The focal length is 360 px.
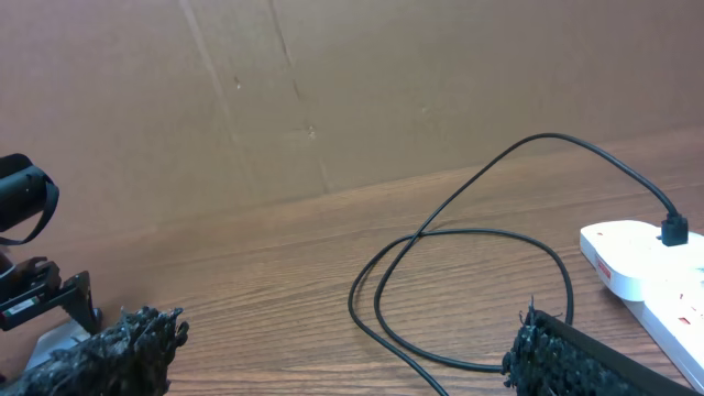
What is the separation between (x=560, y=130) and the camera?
1.864 ft

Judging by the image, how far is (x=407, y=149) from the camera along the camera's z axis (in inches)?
24.22

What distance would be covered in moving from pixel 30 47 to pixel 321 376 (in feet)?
2.450

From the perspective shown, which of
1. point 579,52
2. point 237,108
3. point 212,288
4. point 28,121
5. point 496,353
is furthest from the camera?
point 28,121

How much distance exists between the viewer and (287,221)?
23.88 inches

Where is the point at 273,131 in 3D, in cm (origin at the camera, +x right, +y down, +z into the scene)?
(-13.4, -11.5, 63.4)

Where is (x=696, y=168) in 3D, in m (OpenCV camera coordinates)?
(0.429, -0.034, 0.436)

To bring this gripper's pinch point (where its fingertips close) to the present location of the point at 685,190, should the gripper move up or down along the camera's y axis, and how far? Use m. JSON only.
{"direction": "up", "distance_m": 0.041}

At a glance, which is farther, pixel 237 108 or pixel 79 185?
pixel 79 185

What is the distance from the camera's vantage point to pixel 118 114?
25.89 inches

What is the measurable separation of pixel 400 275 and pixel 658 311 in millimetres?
223

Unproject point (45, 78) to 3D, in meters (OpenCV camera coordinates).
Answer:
(-0.552, -0.214, 0.643)

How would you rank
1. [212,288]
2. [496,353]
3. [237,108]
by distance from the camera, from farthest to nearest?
[237,108], [212,288], [496,353]

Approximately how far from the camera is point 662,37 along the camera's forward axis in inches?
19.51

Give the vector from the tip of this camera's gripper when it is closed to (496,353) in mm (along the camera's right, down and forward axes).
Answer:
(120, 92, 192)

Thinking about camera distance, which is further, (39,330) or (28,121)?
(28,121)

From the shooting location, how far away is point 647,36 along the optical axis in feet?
1.631

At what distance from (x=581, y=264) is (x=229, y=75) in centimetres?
56.7

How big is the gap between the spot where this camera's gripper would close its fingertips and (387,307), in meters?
0.283

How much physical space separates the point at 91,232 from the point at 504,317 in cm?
86.1

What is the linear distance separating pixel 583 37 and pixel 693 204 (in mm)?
270

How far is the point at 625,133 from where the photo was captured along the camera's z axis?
0.557m

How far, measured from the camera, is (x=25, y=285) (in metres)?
0.374

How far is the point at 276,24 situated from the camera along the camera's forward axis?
55.5cm

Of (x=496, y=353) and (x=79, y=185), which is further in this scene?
(x=79, y=185)

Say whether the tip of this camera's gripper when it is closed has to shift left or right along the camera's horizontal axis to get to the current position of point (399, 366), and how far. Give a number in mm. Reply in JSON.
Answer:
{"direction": "right", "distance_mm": 43}

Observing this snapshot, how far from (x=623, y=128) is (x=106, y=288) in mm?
852
